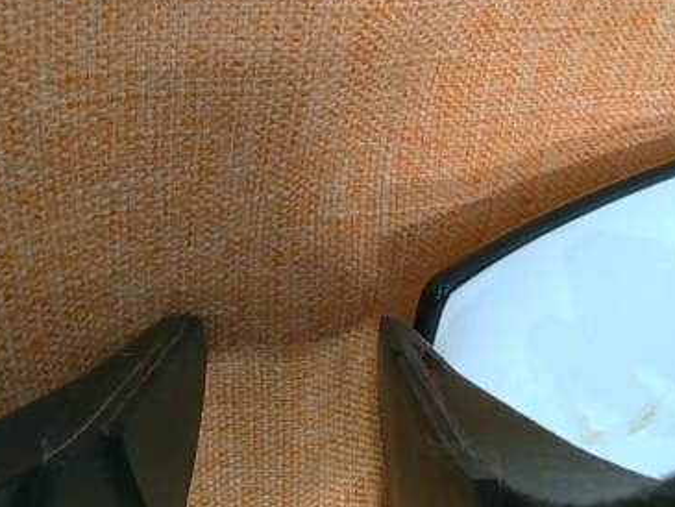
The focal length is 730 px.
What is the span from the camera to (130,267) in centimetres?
12.9

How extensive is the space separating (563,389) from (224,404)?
0.306 ft

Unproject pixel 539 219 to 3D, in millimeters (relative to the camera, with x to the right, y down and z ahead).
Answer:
(46, -8, 168)

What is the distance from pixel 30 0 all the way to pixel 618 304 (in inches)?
6.01

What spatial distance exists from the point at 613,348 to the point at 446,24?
10.5cm

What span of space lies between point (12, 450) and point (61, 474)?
0.040 ft

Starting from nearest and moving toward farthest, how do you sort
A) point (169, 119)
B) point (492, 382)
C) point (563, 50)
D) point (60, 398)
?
point (60, 398) → point (169, 119) → point (563, 50) → point (492, 382)

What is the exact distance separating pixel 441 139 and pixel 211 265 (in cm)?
5.2

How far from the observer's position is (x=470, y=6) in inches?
5.31

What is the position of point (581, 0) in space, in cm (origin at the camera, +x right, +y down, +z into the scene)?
(4.9, -5.1, 14.7)

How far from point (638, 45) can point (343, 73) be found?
7.5 centimetres

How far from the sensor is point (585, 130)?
0.545ft

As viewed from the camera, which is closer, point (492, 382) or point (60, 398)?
point (60, 398)

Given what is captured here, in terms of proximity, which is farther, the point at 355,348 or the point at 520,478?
the point at 355,348

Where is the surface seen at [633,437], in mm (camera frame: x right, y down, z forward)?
(87, 54, 218)

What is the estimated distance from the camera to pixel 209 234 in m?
0.133

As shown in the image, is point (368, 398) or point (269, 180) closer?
point (269, 180)

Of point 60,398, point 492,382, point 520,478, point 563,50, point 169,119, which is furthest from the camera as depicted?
point 492,382

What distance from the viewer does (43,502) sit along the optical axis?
6.3cm

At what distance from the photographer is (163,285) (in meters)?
0.134

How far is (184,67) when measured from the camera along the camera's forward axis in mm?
115

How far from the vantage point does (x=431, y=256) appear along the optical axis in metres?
0.159

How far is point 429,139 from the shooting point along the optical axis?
14.6 centimetres
